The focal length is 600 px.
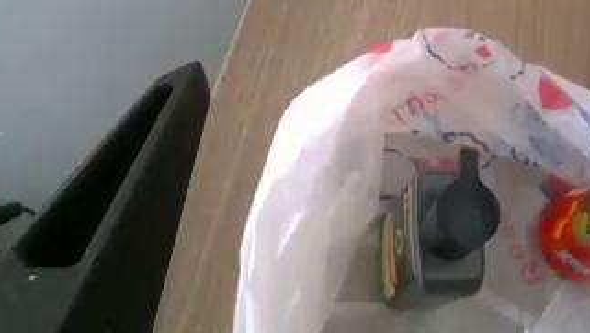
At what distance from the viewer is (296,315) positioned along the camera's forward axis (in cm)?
32.3

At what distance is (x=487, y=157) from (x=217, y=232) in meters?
0.187

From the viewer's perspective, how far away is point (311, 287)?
13.01 inches

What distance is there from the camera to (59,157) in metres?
1.159

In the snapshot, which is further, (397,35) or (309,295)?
(397,35)

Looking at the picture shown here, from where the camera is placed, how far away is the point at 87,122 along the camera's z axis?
3.854 feet

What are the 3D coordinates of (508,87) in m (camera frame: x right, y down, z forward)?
(0.141, -0.052, 0.377)

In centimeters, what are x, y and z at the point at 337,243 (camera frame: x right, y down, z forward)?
(2.6, 4.5, 35.7)

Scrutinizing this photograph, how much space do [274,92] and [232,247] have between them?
10.9 centimetres

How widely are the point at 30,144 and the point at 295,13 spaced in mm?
864

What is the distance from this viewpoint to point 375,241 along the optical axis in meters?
0.389

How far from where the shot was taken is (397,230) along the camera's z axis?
1.102 feet

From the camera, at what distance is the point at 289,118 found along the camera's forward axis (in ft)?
1.166

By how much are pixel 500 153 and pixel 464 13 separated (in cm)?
12.2

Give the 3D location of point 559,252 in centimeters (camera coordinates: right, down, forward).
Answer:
(17.1, 5.7, 37.2)

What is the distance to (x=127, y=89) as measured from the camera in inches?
46.89

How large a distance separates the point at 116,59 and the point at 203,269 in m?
0.906

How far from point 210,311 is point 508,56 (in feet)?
0.805

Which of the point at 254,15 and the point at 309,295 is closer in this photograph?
the point at 309,295

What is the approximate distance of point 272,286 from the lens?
32.1 cm
